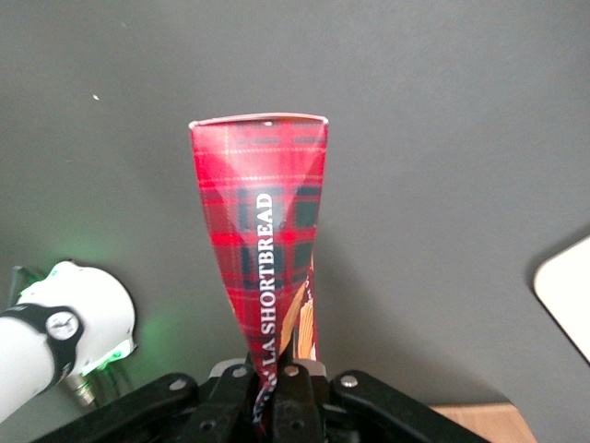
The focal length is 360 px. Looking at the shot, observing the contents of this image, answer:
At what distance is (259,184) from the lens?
96 mm

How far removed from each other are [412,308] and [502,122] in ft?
0.84

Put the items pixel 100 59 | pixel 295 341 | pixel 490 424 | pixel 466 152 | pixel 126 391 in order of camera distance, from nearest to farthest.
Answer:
1. pixel 295 341
2. pixel 466 152
3. pixel 490 424
4. pixel 100 59
5. pixel 126 391

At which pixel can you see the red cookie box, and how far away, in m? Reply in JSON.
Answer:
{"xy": [267, 249], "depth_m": 0.100}

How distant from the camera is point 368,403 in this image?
0.10 m

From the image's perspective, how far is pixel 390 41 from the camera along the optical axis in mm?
419

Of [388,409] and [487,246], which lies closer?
[388,409]

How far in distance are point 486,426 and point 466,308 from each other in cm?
15.0

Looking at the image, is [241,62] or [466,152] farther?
[241,62]

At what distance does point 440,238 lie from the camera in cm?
45.8

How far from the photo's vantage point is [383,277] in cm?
48.4

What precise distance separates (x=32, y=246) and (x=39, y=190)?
0.10m

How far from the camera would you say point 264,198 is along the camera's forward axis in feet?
0.32

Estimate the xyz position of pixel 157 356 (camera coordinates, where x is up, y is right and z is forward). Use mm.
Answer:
(-218, -235, 595)

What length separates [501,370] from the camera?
1.571ft

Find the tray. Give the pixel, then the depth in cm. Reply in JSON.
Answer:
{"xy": [567, 291], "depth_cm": 43.2}

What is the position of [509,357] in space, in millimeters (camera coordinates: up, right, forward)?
(-175, 282, 473)

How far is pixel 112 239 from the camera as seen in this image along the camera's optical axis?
562 millimetres
